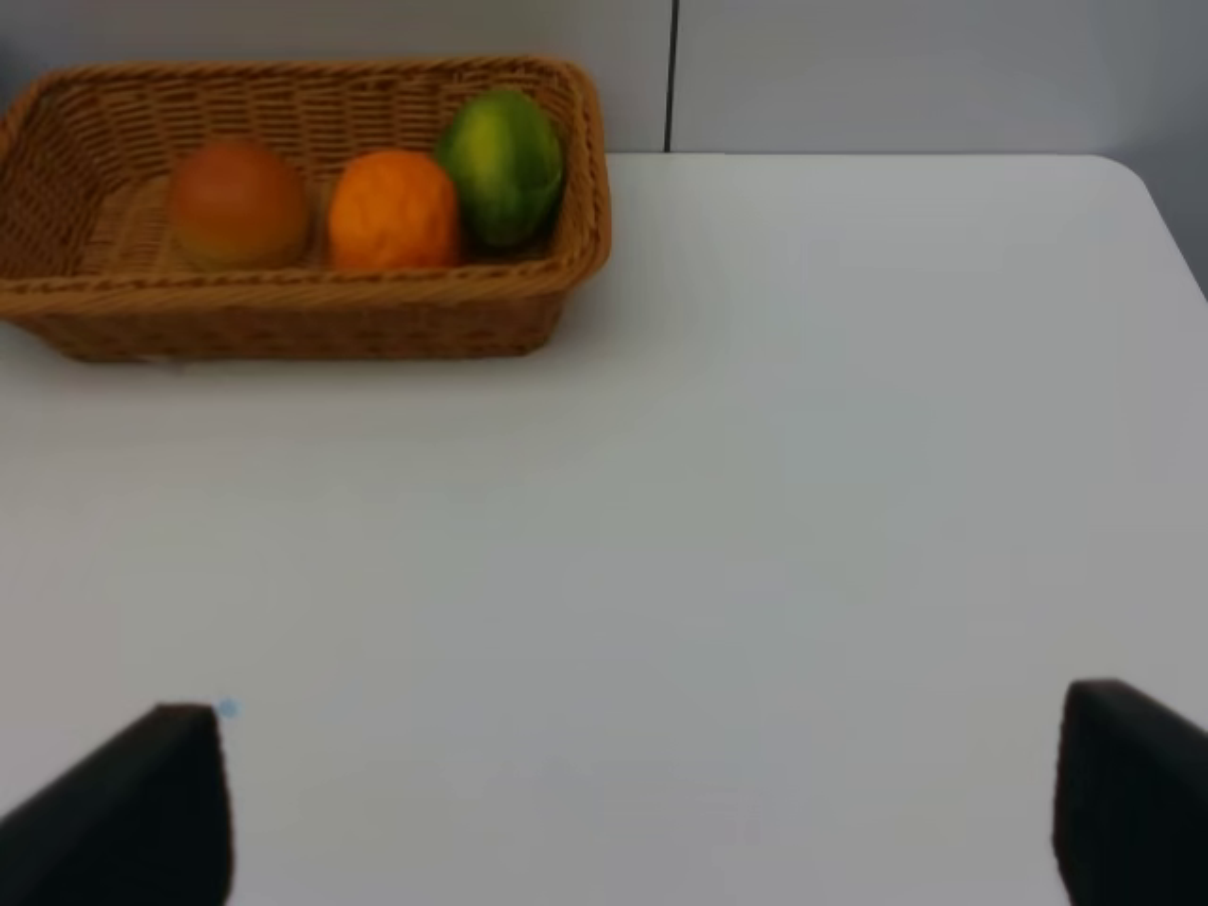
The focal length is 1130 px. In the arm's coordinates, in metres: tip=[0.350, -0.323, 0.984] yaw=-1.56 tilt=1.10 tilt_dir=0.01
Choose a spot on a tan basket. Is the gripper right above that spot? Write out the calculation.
Tan basket: pixel (285, 321)
Where the gripper would land: below the image
Offset right in the image ~ -0.145 m
Offset up in the image ~ 0.321 m
Image right, in the arm's axes = (cos(yaw), sin(yaw)) = (cos(-1.56), sin(-1.56)) = (0.011, -1.000)
Image up, in the arm's axes = (-sin(yaw), cos(yaw)) = (1.000, 0.011)
Move = offset right * image right + offset up * image up = -0.145 * (0.011, -1.000) + 0.321 * (1.000, 0.011) = (0.319, 0.149) m
Goal = tip + move = (0.350, -0.323) + (0.319, 0.149) = (0.669, -0.174) m
Distance to move = sqrt(0.319**2 + 0.149**2) = 0.352 m
Lined up (within 0.02 m)? 0.352 >= 0.02, so no
